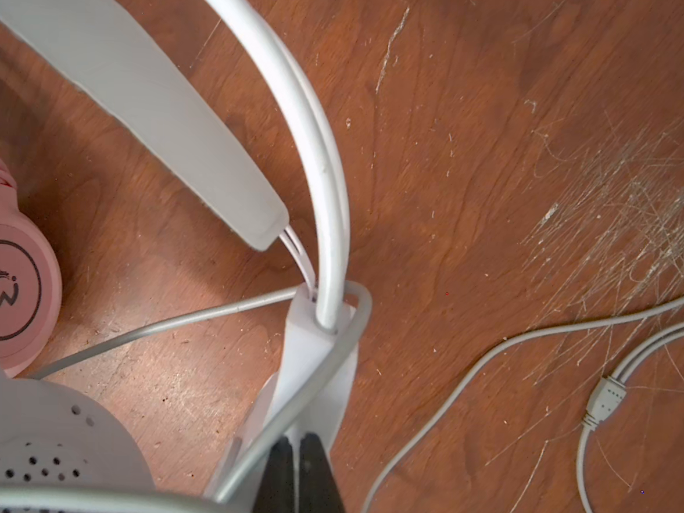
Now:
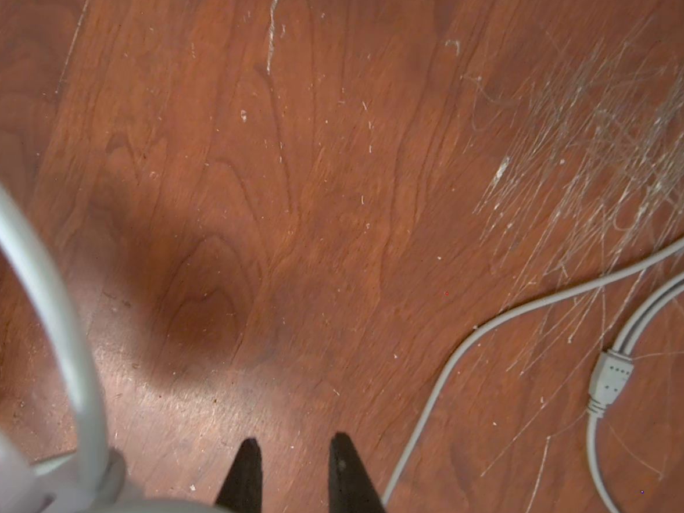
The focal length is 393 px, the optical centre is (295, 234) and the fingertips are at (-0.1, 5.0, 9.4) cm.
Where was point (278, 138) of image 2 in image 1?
[373, 148]
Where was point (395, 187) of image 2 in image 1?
[462, 209]
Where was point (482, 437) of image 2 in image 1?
[492, 431]
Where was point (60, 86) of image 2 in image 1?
[194, 63]
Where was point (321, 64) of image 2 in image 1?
[421, 95]
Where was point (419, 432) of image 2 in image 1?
[441, 418]
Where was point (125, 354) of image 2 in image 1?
[200, 305]
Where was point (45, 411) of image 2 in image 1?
[116, 343]
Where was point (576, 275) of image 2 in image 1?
[592, 311]
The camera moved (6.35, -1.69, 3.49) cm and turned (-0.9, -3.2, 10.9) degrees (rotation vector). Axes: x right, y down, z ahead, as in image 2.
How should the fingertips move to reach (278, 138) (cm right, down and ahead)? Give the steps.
Same point in image 1: (373, 148)
Lens distortion: small
Without the rotation = (373, 148) rotated by (0.9, 3.2, -10.9) degrees = (378, 125)
Disparity in x = 378 − 278 = 100 px
Pixels from centre = 378 − 295 = 83 px
Depth = (focal length × move right − pixels from centre × move ahead) / disparity = (393 × 6.35 − 83 × 3.49) / 100 = (2495.55 − 289.67) / 100 = 2205.88 / 100 = 22.1 cm
Right of the camera ≈ -1.0 cm
Down from the camera ≈ -5.0 cm
Offset = (right, down, depth) − fingertips = (-1.0, -5.0, 22.1) − (-0.1, 5.0, 9.4) = (-0.9, -10.0, 12.7) cm
Is that point where the fingertips would close? no
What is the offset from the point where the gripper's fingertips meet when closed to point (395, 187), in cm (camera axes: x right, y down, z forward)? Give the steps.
Same point in image 1: (462, 209)
Lens distortion: small
Without the rotation = (462, 209) rotated by (0.9, 3.2, -10.9) degrees = (480, 168)
Disparity in x = 480 − 395 = 85 px
Pixels from centre = 480 − 295 = 185 px
Depth = (focal length × move right − pixels from centre × move ahead) / disparity = (393 × 6.35 − 185 × 3.49) / 85 = (2495.55 − 645.65) / 85 = 1849.9 / 85 = 21.8 cm
Right of the camera ≈ 5.6 cm
Down from the camera ≈ -2.4 cm
Offset = (right, down, depth) − fingertips = (5.6, -2.4, 21.8) − (-0.1, 5.0, 9.4) = (5.7, -7.4, 12.4) cm
Is that point where the fingertips would close? no
